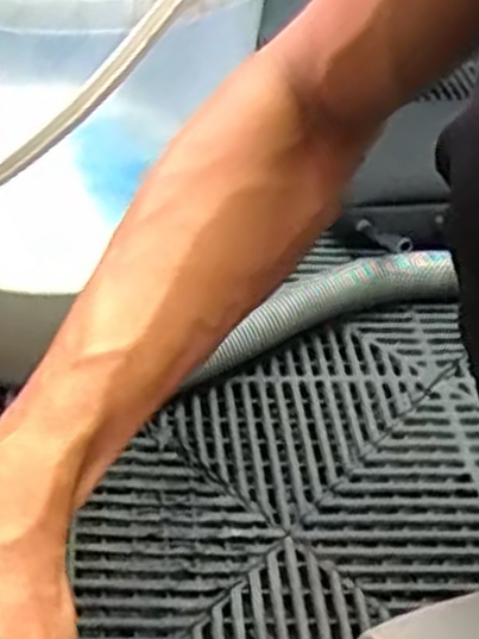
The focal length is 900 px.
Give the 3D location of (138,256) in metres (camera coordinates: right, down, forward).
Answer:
(-0.044, -0.027, 0.385)

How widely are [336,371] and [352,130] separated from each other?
336 mm

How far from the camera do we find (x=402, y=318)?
0.781 m

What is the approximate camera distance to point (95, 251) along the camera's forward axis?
2.294 feet

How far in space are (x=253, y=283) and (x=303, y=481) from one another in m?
0.279

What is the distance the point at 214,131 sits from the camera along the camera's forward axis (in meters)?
0.405

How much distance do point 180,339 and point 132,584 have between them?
237mm

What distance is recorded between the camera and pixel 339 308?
0.748 meters

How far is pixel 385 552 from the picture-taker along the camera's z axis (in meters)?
0.612

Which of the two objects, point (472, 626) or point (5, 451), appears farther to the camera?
point (472, 626)

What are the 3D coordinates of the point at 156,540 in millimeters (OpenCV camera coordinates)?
(-55, 143, 590)

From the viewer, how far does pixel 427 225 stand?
2.731 ft

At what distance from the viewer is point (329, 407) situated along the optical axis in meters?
0.706

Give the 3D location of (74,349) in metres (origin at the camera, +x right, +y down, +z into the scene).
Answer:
(-0.069, 0.012, 0.374)

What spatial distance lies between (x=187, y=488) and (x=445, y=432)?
20.3cm

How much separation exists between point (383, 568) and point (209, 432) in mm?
157

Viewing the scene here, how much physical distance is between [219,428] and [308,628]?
16.6cm

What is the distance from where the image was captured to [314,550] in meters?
0.605

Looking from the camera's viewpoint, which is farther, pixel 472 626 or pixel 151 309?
pixel 472 626

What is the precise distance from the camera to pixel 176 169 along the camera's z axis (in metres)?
0.402
